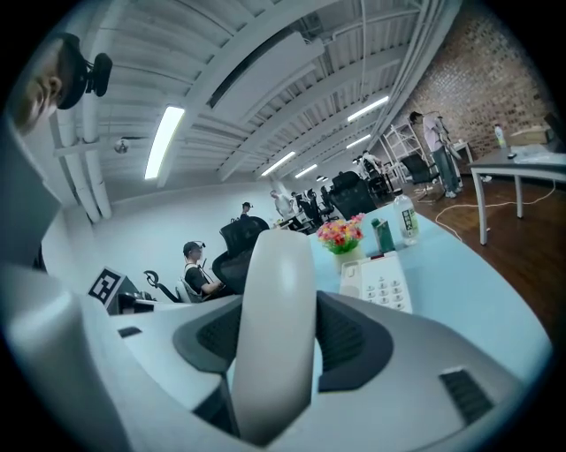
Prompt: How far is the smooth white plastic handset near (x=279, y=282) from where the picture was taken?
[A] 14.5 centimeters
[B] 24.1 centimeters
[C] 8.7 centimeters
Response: C

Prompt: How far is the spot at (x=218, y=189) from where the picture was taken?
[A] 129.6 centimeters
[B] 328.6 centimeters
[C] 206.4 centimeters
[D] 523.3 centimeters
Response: B

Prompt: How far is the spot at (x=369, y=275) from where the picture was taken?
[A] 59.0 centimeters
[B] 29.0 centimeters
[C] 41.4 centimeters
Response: B

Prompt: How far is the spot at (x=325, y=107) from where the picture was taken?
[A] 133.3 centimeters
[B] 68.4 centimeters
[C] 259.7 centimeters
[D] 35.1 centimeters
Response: C

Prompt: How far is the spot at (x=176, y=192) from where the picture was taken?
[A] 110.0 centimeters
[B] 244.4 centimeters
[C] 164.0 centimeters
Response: B

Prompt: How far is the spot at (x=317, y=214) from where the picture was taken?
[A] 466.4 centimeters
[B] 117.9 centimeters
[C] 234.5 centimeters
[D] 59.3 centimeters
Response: C

